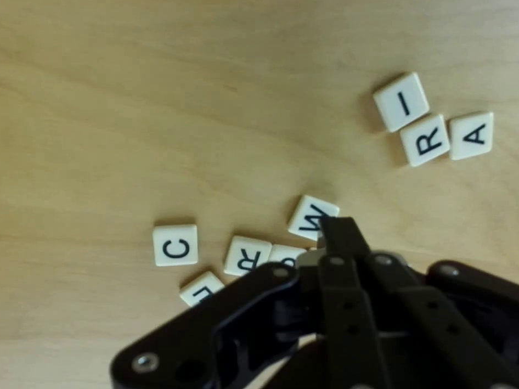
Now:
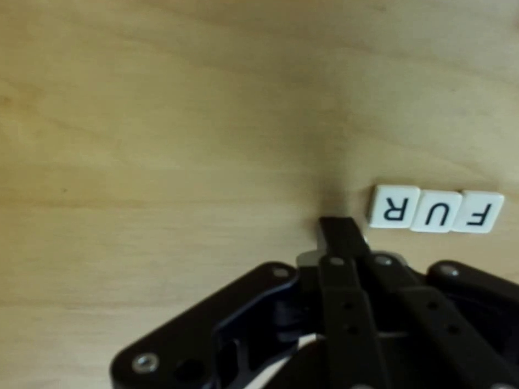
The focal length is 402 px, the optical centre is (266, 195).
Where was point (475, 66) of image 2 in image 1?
[315, 144]
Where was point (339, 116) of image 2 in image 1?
[197, 174]
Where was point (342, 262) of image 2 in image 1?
on the gripper
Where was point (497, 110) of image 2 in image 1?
[336, 182]
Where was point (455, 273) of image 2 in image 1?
on the gripper
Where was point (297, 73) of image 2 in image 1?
[157, 133]
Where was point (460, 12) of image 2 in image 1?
[299, 99]
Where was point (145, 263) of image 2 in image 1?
[2, 295]
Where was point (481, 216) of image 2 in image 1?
hidden
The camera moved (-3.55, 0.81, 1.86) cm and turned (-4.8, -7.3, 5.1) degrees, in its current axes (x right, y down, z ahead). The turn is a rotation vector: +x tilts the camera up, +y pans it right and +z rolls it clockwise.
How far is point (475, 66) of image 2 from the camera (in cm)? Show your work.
Same point in image 1: (315, 144)
Lens distortion: small
With the camera's turn undone = (315, 144) rotated by (4.8, 7.3, -5.1) degrees = (363, 101)
Disparity in x = 363 - 475 = -112 px
Pixels from centre = 363 - 266 = 97 px
Depth = (focal length × move right - pixels from centre × move ahead) / disparity = (402 × (-3.55) - 97 × 1.86) / (-112) = (-1427.1 - 180.42) / (-112) = -1607.52 / (-112) = 14.4 cm
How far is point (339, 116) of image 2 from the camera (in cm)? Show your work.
Same point in image 1: (197, 174)
Lens distortion: small
With the camera's turn undone = (197, 174) rotated by (4.8, 7.3, -5.1) degrees = (245, 144)
Disparity in x = 245 - 339 = -94 px
Pixels from centre = 245 - 266 = -21 px
Depth = (focal length × move right - pixels from centre × move ahead) / disparity = (402 × (-3.55) - (-21) × 1.86) / (-94) = (-1427.1 - (-39.06)) / (-94) = -1388.04 / (-94) = 14.8 cm
